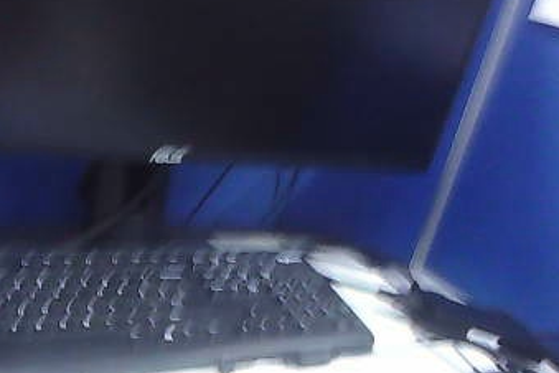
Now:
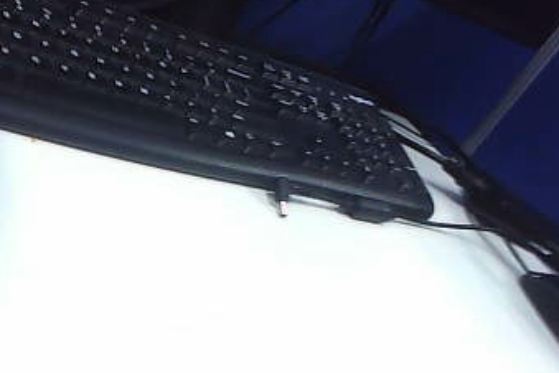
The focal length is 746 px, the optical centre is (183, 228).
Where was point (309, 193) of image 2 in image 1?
[252, 358]
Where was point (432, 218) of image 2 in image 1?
[375, 346]
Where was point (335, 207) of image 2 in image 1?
[280, 360]
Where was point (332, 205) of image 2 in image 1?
[277, 360]
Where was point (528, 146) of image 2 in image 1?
[469, 240]
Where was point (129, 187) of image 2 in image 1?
out of view
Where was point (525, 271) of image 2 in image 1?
[475, 371]
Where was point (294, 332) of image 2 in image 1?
out of view
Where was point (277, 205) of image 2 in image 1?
out of view
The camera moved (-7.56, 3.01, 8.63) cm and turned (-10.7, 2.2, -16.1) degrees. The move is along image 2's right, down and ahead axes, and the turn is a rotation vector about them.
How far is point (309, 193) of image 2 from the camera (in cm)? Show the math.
Same point in image 1: (252, 358)
Lens distortion: small
Corrected for the turn = (252, 358) rotated by (10.7, -2.2, 16.1) degrees = (204, 229)
Parallax in x = 204 - 309 = -105 px
Pixels from centre = 204 - 183 = 21 px
Depth = (focal length · move right - pixels from centre · move ahead) / parallax = (746 · (-7.56) - 21 · 8.63) / (-105) = (-5639.76 - 181.23) / (-105) = -5820.99 / (-105) = 55.4 cm
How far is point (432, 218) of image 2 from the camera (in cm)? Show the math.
Same point in image 1: (375, 346)
Lens distortion: small
Corrected for the turn = (375, 346) rotated by (10.7, -2.2, 16.1) degrees = (322, 250)
Parallax in x = 322 - 432 = -110 px
Pixels from centre = 322 - 183 = 139 px
Depth = (focal length · move right - pixels from centre · move ahead) / parallax = (746 · (-7.56) - 139 · 8.63) / (-110) = (-5639.76 - 1199.57) / (-110) = -6839.33 / (-110) = 62.2 cm
